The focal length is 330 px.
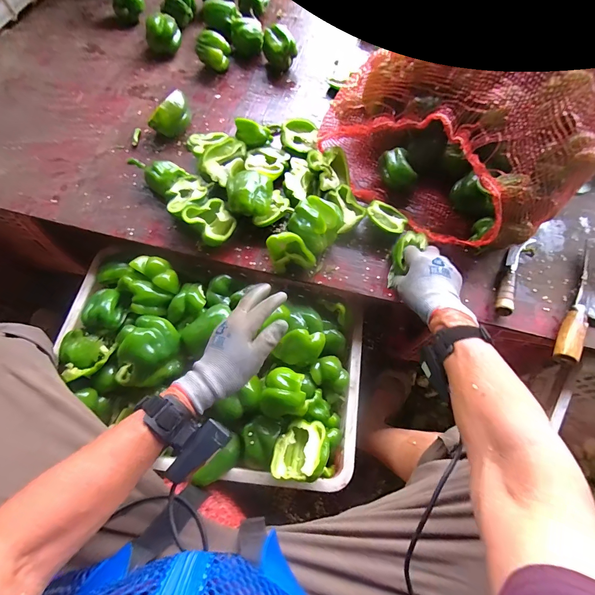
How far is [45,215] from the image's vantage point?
601mm

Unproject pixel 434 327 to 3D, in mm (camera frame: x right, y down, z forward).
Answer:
(171, 37, 409)

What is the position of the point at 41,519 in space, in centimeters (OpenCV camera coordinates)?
(-21.1, 18.2, 27.1)

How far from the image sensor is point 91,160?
650mm

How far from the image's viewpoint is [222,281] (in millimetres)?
567

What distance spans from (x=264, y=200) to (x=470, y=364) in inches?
15.85

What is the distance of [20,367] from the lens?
16.36 inches

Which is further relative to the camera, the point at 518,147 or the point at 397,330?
the point at 397,330

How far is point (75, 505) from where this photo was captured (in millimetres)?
286

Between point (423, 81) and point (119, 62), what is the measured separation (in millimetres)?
693

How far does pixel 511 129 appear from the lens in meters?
0.494

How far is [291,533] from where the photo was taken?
37.1 centimetres

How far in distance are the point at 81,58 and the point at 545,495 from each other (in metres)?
1.103

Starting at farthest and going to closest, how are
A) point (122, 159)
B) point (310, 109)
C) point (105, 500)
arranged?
point (310, 109), point (122, 159), point (105, 500)

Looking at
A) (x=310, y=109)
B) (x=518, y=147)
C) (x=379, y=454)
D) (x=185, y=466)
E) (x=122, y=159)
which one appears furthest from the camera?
(x=310, y=109)

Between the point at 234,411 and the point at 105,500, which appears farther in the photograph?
the point at 234,411

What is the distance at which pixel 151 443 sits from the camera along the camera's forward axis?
13.00 inches

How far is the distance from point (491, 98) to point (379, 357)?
1.944ft

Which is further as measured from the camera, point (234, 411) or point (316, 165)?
point (316, 165)

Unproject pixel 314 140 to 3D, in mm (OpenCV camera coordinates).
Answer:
(34, -305, 639)

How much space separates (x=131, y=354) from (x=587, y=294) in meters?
0.725

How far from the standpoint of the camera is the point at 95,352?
0.539 meters

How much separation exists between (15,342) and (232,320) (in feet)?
1.040
